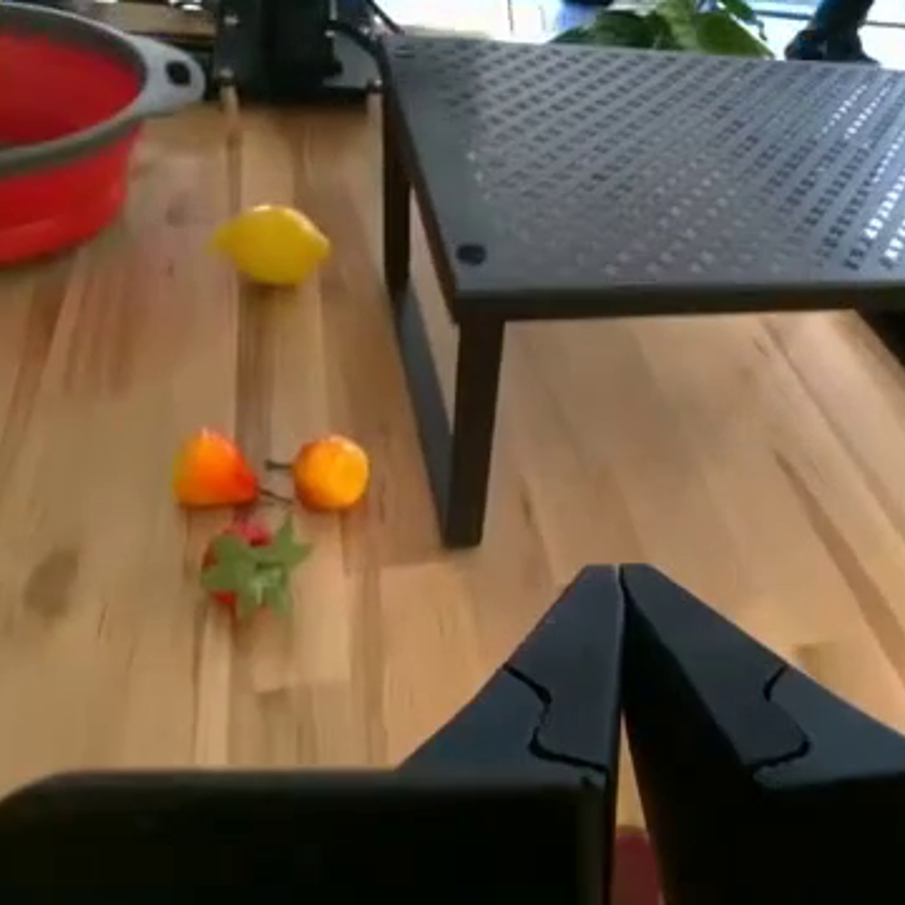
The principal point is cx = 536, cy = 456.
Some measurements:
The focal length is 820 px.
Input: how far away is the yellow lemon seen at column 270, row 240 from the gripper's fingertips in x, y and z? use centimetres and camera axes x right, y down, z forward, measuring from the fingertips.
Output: [-16.0, -13.3, 32.6]
